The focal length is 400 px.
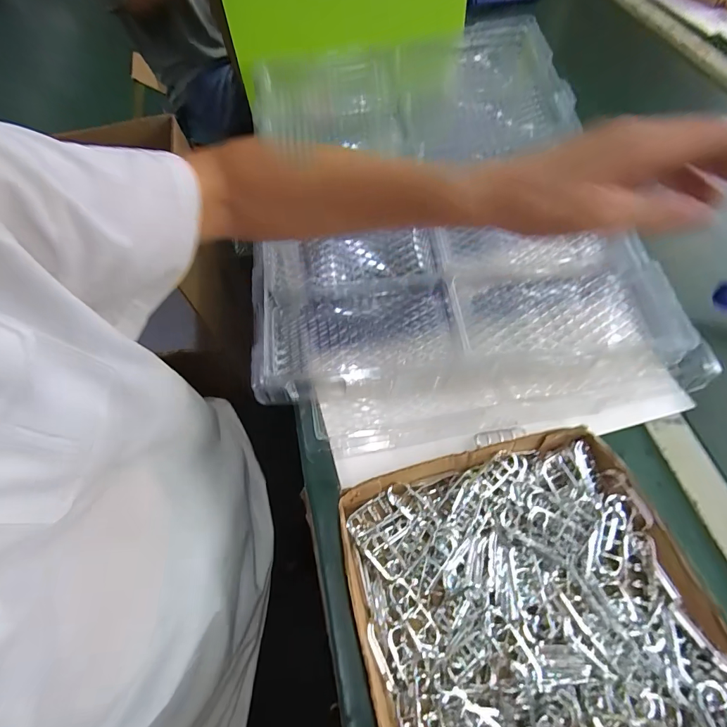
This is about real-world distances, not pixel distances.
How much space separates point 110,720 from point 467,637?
26.1cm

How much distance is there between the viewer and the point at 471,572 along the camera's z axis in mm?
341

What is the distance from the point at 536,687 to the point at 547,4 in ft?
3.692

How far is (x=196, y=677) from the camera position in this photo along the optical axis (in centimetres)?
34.7

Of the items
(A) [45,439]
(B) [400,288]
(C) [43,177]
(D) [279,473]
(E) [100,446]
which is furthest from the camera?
(D) [279,473]

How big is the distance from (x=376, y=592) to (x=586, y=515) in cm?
18.9

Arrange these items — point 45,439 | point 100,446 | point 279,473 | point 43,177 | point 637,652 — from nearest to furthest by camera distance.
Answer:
point 43,177 → point 45,439 → point 100,446 → point 637,652 → point 279,473

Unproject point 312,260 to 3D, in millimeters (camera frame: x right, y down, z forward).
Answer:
(-64, -124, 471)

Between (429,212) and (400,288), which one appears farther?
(400,288)

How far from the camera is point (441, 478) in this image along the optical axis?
38.4 cm

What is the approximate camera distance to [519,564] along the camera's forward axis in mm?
345

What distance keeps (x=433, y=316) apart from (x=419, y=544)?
22.6cm

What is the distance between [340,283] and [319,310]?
4.4 centimetres

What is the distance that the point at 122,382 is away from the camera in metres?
0.298

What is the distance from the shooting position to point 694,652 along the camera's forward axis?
317mm

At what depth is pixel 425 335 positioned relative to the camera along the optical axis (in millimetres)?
428

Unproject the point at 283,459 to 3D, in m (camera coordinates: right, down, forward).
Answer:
(-0.151, 0.176, 0.724)

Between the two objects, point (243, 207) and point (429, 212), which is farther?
point (243, 207)

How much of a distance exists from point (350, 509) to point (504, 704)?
177 mm

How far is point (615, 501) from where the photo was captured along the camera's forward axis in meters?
0.365

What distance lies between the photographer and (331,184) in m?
0.290

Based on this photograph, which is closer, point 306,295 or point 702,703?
point 702,703

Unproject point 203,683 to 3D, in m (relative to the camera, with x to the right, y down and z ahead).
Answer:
(-0.147, 0.292, 0.355)
